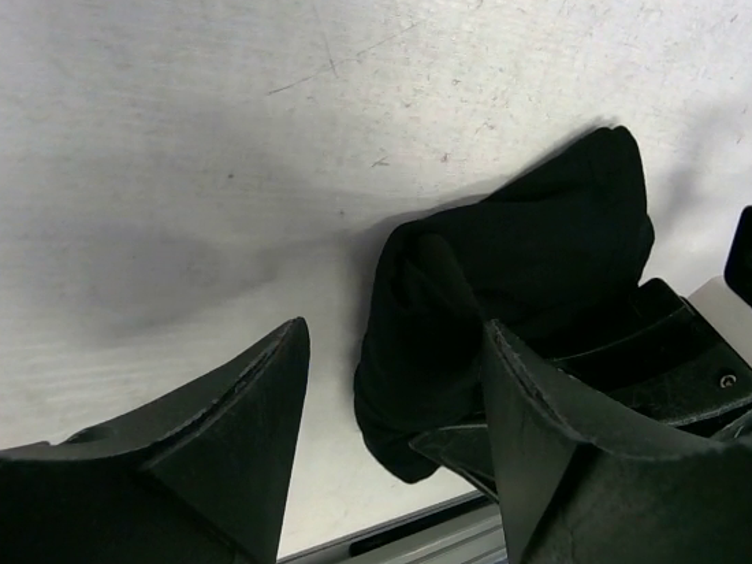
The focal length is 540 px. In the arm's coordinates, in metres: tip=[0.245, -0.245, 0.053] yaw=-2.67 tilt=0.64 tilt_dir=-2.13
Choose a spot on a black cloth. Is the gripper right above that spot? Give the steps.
Black cloth: at (528, 258)
Spot straight below the gripper: (335, 264)
Gap right in the image: about 0.078 m
Gap up in the image: about -0.017 m
Image right, in the arm's axes = (cos(yaw), sin(yaw)) = (cos(-2.67), sin(-2.67)) = (-0.891, -0.454)
Image up, in the arm's axes = (-sin(yaw), cos(yaw)) = (0.454, -0.891)
Move = gap right * image right + gap up * image up = 0.078 * (-0.891, -0.454) + (-0.017) * (0.454, -0.891) = (-0.077, -0.020) m
Target = tip + move = (0.245, -0.245) + (-0.077, -0.020) = (0.168, -0.265) m
Distance to move = sqrt((-0.077)^2 + (-0.020)^2) = 0.080 m
Lined up (within 0.02 m)? 0.080 >= 0.02, so no
